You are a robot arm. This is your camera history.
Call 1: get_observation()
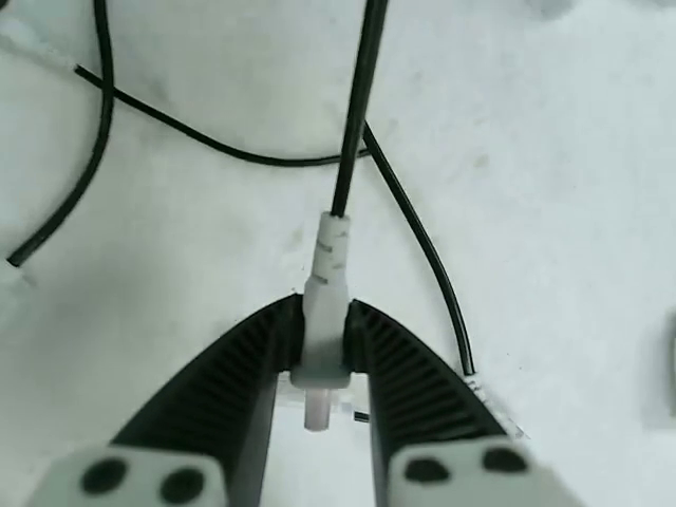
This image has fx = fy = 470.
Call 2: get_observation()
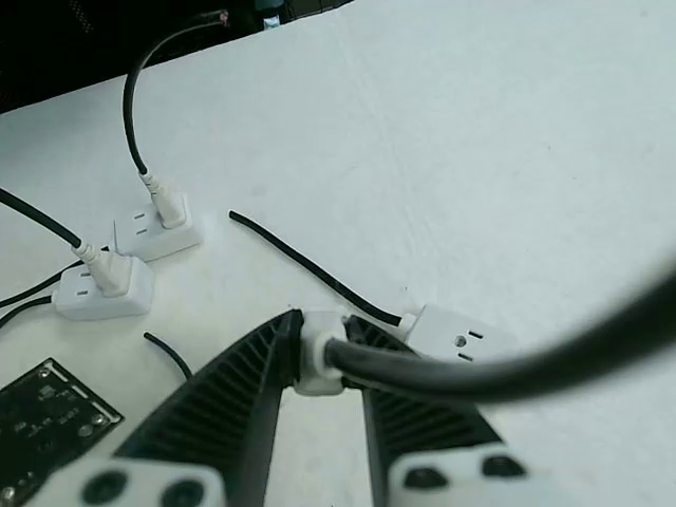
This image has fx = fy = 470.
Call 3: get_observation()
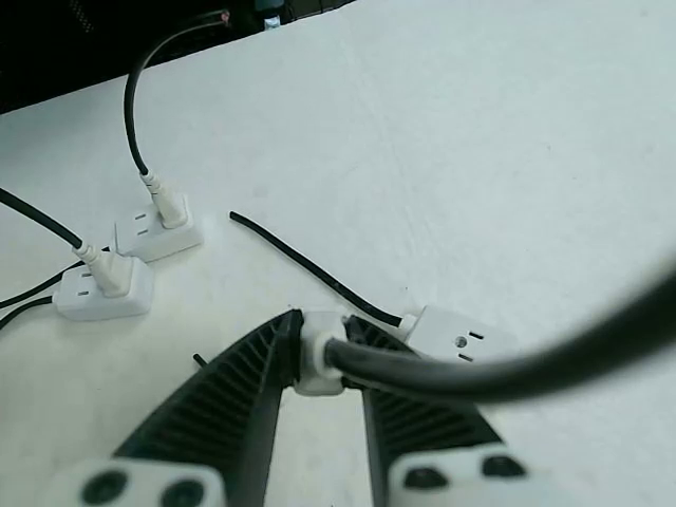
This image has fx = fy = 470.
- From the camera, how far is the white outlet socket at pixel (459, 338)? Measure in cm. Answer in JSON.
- {"result_cm": 22.3}
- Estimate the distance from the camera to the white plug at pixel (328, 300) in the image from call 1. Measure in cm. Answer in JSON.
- {"result_cm": 12.5}
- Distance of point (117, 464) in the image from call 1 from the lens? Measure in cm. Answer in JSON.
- {"result_cm": 7.3}
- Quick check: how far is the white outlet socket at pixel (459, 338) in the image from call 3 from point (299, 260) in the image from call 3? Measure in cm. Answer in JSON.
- {"result_cm": 10.1}
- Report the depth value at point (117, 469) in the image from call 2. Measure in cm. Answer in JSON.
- {"result_cm": 7.2}
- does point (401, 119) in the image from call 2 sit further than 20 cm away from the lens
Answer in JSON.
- {"result": true}
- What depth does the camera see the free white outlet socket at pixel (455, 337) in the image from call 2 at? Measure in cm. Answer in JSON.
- {"result_cm": 22.4}
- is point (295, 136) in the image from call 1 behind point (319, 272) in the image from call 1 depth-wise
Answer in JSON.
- {"result": true}
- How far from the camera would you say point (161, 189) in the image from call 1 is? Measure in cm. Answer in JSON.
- {"result_cm": 19.8}
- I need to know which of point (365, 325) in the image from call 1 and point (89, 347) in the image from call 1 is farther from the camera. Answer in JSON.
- {"result": "point (89, 347) in the image from call 1"}
